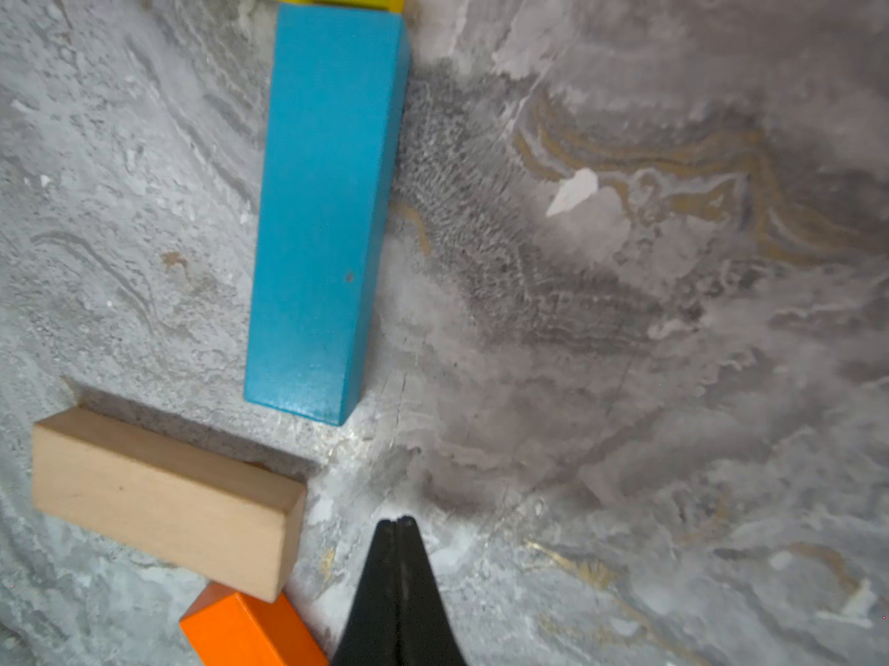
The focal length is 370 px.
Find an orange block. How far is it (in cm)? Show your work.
Location: (240, 630)
Edges: (179, 624), (303, 624)
Span in pixels = 303 - 179 = 124 px
Actual span: about 3.8 cm
Distance = focal length * actual span / span in pixels = 370 * 3.8 / 124 = 11.3 cm
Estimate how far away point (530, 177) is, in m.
0.092
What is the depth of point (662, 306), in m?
0.091
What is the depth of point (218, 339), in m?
0.116
